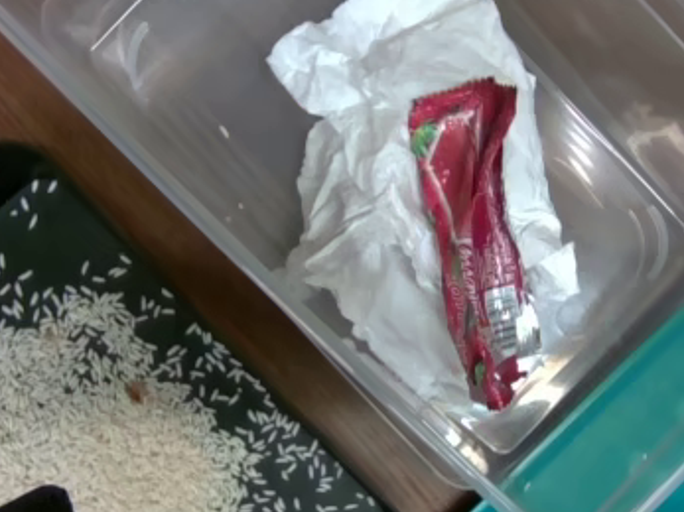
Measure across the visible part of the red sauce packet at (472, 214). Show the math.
True span ~ 13.6 cm
Edges: (460, 87), (491, 409)
Span in the image = sqrt((491 - 460)**2 + (409 - 87)**2) = 323 px
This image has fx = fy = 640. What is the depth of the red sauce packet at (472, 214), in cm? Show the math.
Depth = focal length * true span / span in the image = 640 * 13.6 / 323 = 26.9 cm
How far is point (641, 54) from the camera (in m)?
0.28
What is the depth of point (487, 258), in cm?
27.2
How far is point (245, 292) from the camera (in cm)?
31.9
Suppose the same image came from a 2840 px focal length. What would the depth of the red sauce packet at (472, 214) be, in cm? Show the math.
Depth = focal length * true span / span in the image = 2840 * 13.6 / 323 = 119.6 cm
